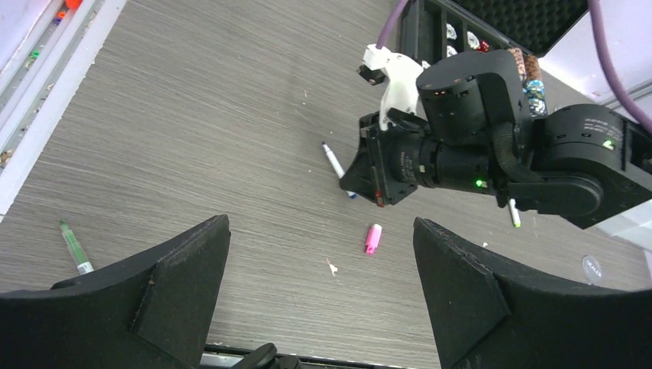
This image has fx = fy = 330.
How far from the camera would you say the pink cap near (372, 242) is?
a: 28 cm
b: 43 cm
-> b
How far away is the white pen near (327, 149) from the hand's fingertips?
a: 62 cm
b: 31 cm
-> b
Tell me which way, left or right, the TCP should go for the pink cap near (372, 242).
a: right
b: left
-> a
